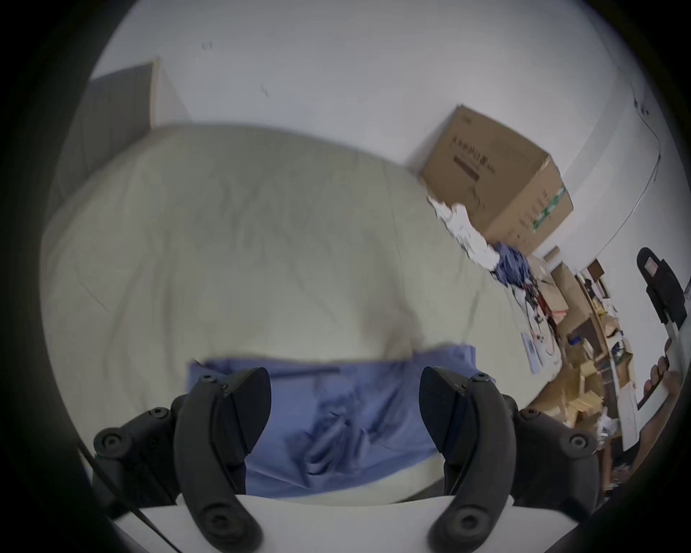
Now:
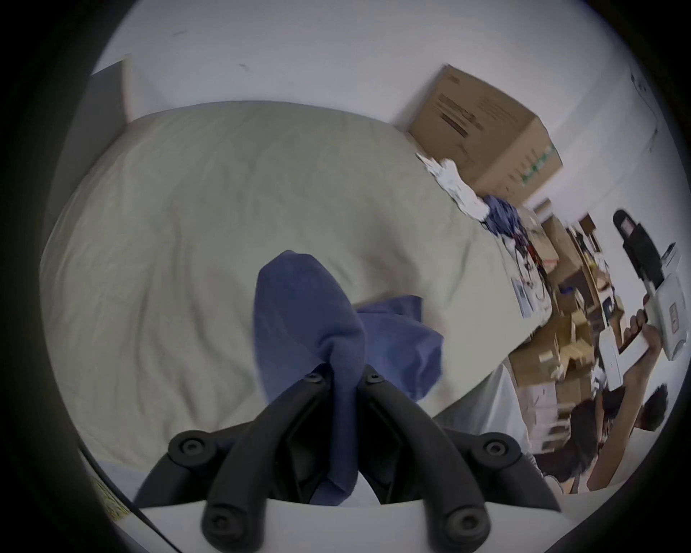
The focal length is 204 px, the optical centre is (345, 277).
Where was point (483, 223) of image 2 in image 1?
[492, 272]
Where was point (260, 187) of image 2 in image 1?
[259, 215]
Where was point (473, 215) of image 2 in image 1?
[482, 264]
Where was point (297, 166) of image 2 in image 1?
[302, 199]
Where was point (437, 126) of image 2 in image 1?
[450, 171]
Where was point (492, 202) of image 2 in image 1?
[503, 250]
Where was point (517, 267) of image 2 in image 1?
[527, 320]
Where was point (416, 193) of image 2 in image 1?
[424, 237]
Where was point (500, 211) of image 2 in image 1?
[510, 259]
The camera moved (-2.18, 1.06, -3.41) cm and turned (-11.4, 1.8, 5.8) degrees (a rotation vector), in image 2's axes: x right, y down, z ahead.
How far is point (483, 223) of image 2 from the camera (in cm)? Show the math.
In image 1: (492, 272)
Lens distortion: too large to triangulate
Depth ≈ 65.8 cm
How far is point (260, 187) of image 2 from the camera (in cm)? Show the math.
In image 1: (259, 215)
Lens distortion: too large to triangulate
Depth ≈ 36.4 cm
